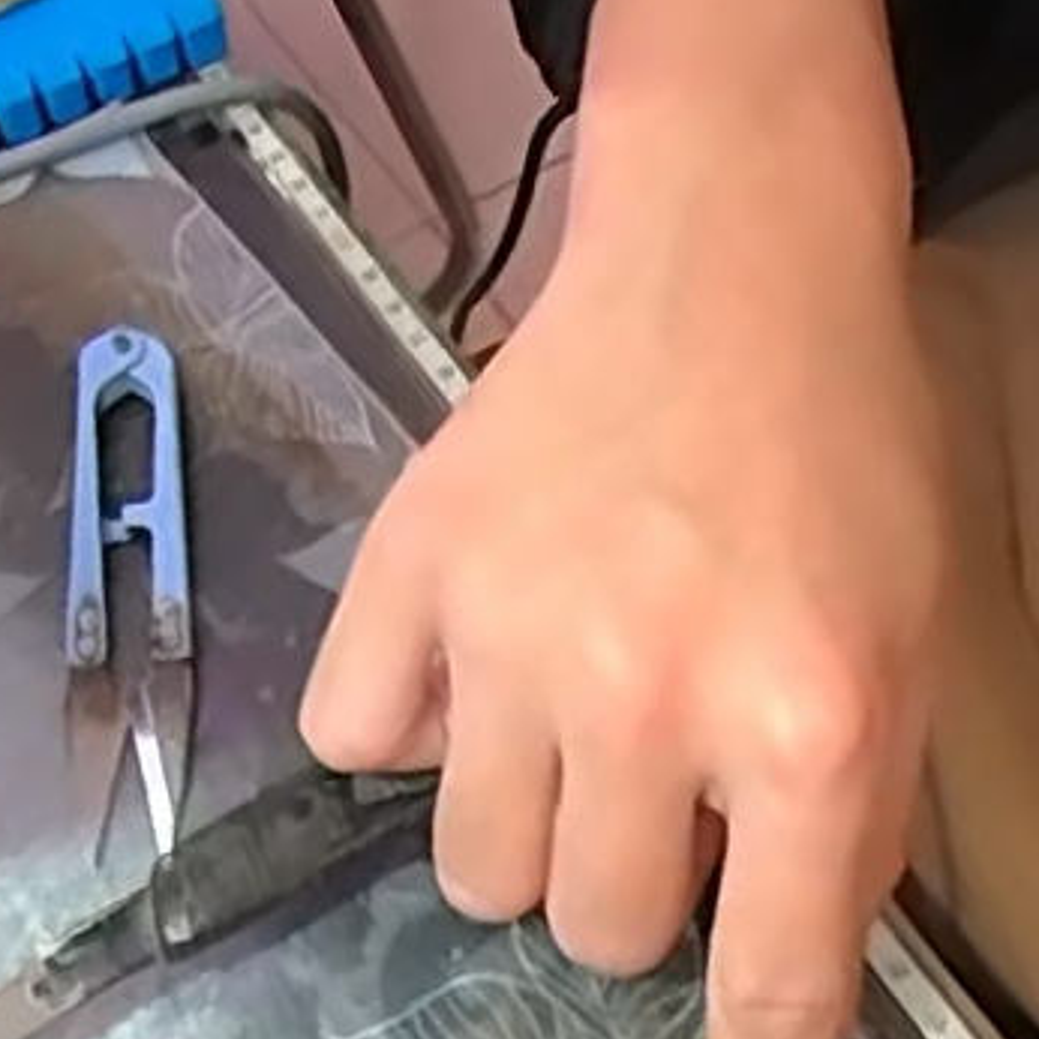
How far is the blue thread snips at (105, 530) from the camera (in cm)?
31.6
